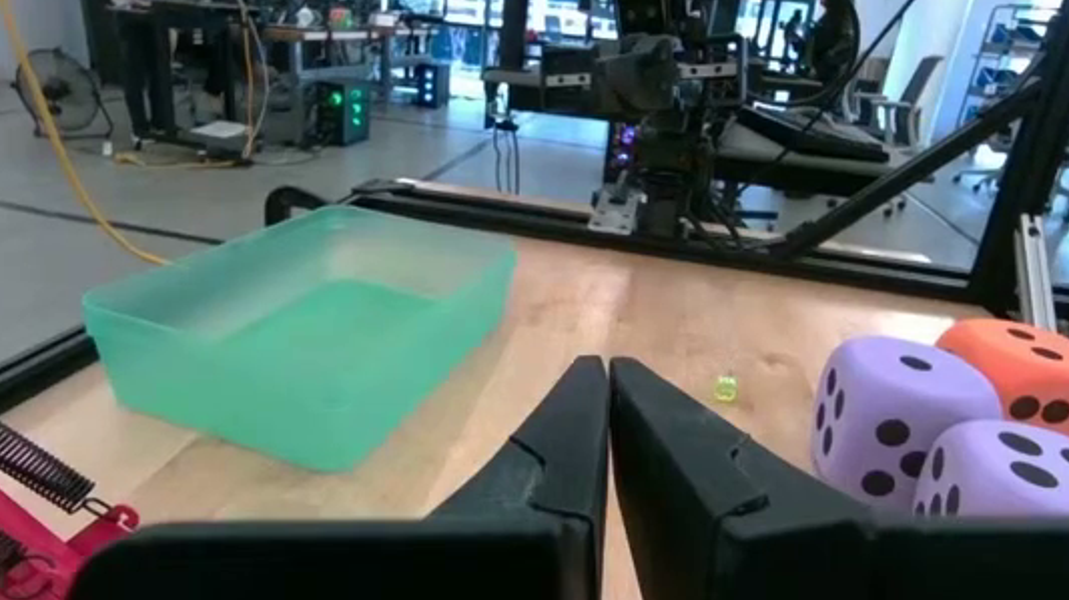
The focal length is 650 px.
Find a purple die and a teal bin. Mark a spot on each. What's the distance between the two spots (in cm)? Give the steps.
Purple die: pixel (1011, 468), depth: about 27.8 cm
Teal bin: pixel (285, 340), depth: about 48.0 cm
Difference in the image plane: about 39.6 cm
Depth difference = 48.0 - 27.8 = 20.2 cm
Straight-line distance = sqrt(difference in the image plane^2 + depth difference^2) = sqrt(39.6^2 + 20.2^2) = 44.5 cm
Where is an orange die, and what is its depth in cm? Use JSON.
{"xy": [1055, 386], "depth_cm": 36.0}
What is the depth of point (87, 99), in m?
4.289
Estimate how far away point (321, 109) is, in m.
4.493
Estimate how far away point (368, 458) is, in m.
0.365
